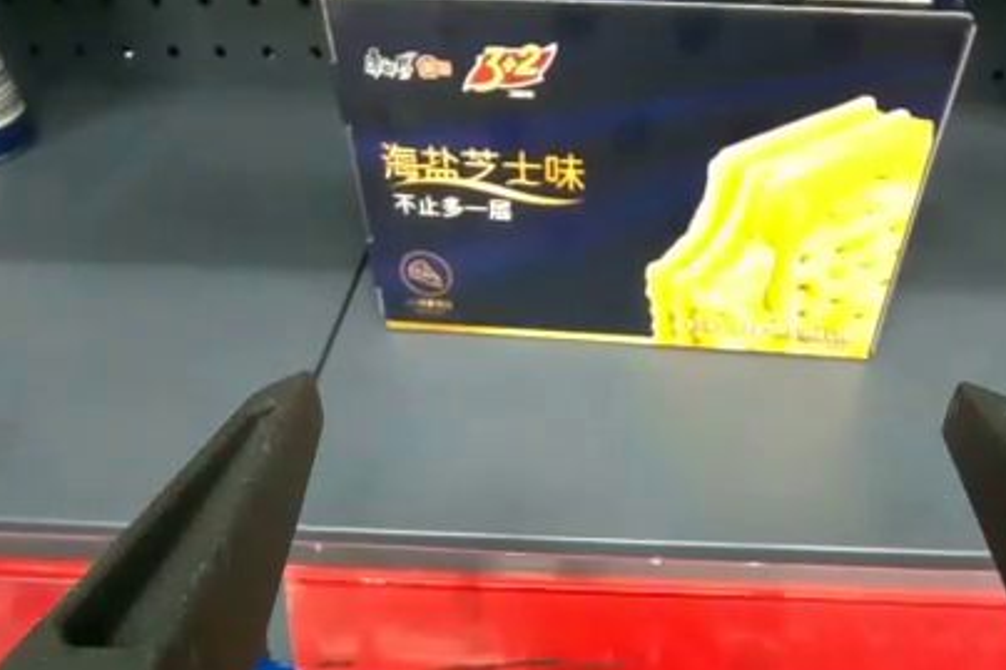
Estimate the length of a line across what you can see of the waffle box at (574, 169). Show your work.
Actual size ≈ 16.5 cm
Edges: (357, 169), (927, 169)
Size in pixels = 927 - 357 = 570 px
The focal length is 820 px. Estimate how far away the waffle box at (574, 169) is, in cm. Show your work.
Depth = focal length · actual size / size in pixels = 820 · 16.5 / 570 = 23.7 cm
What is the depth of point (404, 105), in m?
0.227
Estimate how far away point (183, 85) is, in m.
0.424
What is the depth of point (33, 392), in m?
0.262
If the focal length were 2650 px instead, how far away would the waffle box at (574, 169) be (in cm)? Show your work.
Depth = focal length · actual size / size in pixels = 2650 · 16.5 / 570 = 76.7 cm
